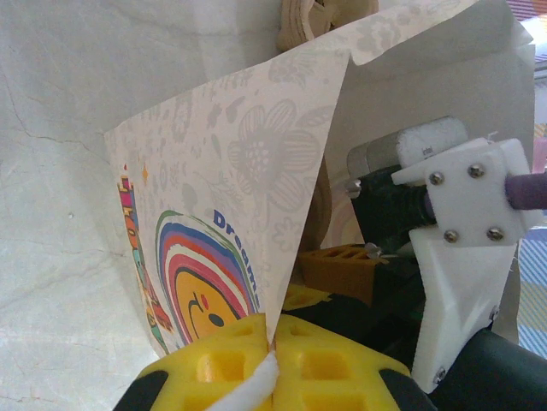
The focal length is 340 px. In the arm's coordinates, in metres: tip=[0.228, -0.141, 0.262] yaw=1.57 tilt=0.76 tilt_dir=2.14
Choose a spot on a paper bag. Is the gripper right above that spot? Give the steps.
Paper bag: pixel (192, 209)
Where the gripper would land: (89, 231)
Error right in the picture ~ 0.009 m
Error up in the picture ~ 0.030 m
Picture right, in the arm's axes = (cos(yaw), sin(yaw)) = (cos(1.57), sin(1.57)) = (0.001, 1.000)
Picture up, in the arm's axes = (-sin(yaw), cos(yaw)) = (-1.000, 0.001)
Move = error right * picture right + error up * picture up = 0.009 * (0.001, 1.000) + 0.030 * (-1.000, 0.001) = (-0.030, 0.009) m
New position = tip + move = (0.228, -0.141) + (-0.030, 0.009) = (0.198, -0.132) m
Distance to move = sqrt((-0.030)**2 + 0.009**2) = 0.031 m
Lined up (within 0.02 m)? 0.031 >= 0.02, so no
